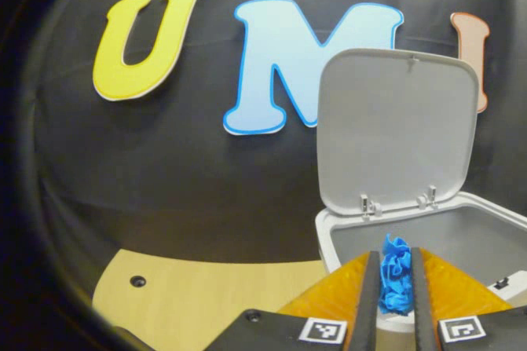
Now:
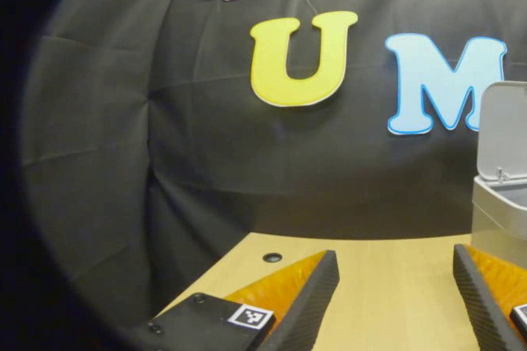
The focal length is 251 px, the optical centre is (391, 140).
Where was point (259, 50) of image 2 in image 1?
[107, 33]
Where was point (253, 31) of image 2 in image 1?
[110, 11]
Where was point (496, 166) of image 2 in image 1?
[358, 193]
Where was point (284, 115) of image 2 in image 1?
[128, 111]
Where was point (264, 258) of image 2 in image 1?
[131, 282]
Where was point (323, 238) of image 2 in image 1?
[188, 259]
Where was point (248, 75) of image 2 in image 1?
[92, 64]
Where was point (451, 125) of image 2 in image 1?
[312, 120]
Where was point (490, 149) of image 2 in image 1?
[339, 166]
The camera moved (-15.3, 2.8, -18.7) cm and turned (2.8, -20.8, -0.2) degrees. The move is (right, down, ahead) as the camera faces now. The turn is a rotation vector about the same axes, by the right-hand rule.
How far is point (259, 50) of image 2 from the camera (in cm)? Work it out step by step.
Same point in image 1: (107, 33)
Lens distortion: too large to triangulate
Estimated depth ≈ 66.2 cm
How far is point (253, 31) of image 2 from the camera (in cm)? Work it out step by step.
Same point in image 1: (110, 11)
Lens distortion: too large to triangulate
Estimated depth ≈ 65.3 cm
